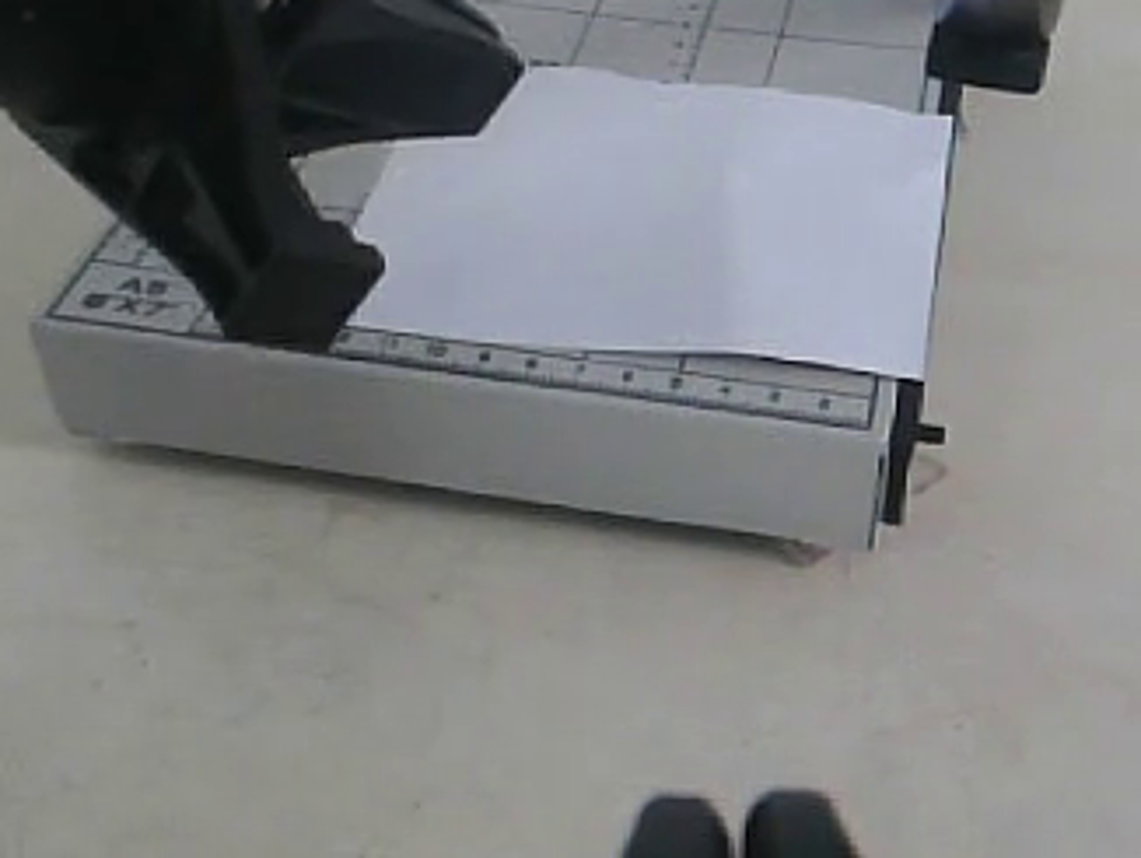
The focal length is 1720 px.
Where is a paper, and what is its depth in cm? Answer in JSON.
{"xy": [628, 215], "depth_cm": 39.0}
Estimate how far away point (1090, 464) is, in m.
0.392
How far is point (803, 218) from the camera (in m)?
0.390
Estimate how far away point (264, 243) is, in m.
0.267
